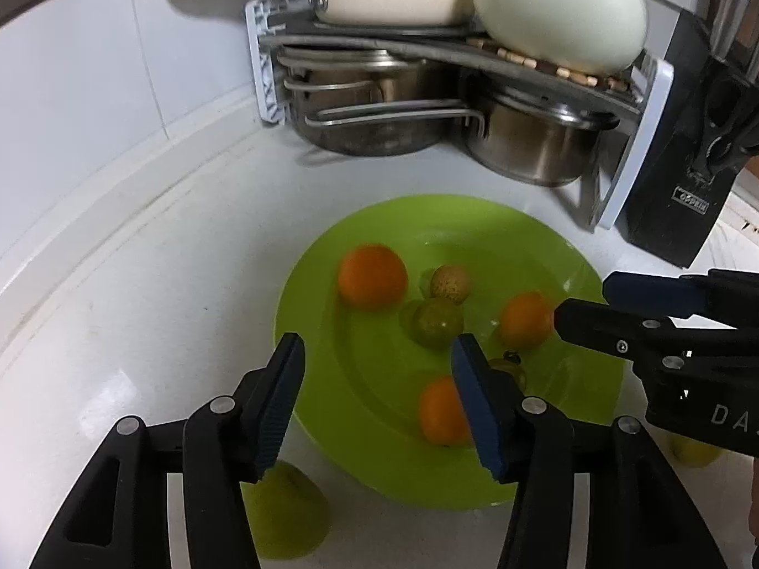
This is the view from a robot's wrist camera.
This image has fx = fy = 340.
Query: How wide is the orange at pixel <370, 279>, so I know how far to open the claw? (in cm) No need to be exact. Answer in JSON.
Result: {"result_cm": 4}
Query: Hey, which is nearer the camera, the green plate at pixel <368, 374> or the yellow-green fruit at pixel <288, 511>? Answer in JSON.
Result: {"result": "yellow-green fruit"}
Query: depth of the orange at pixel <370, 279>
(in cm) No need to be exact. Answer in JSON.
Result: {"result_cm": 19}
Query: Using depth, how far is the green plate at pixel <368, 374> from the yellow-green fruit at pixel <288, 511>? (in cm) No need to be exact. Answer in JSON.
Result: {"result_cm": 9}
